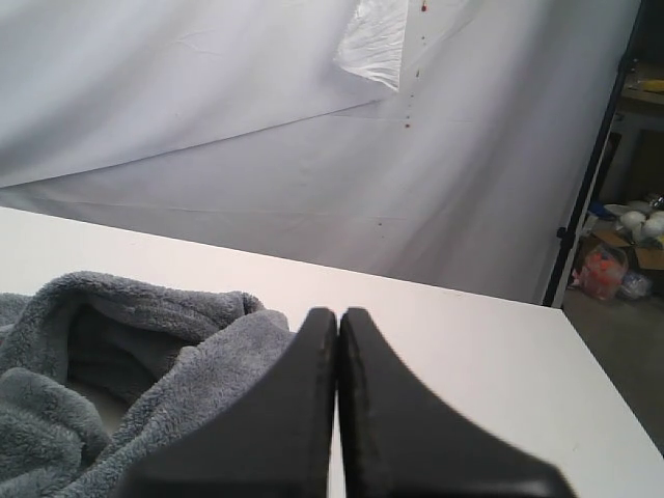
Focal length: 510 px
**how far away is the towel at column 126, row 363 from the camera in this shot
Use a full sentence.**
From the viewpoint of this photo, the towel at column 126, row 363 is 38.6 cm away.

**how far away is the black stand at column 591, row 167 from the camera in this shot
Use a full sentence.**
From the viewpoint of this photo, the black stand at column 591, row 167 is 117.8 cm away.

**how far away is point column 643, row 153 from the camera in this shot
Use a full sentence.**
From the viewpoint of this photo, point column 643, row 153 is 331.9 cm away.

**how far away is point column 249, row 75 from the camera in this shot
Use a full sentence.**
From the viewpoint of this photo, point column 249, row 75 is 113.8 cm away.

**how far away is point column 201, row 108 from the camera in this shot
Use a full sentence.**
From the viewpoint of this photo, point column 201, row 108 is 116.2 cm away.

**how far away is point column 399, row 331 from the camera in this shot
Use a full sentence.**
From the viewpoint of this photo, point column 399, row 331 is 57.7 cm away.

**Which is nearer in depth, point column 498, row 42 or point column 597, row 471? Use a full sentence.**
Between point column 498, row 42 and point column 597, row 471, the one that comes first in depth is point column 597, row 471.

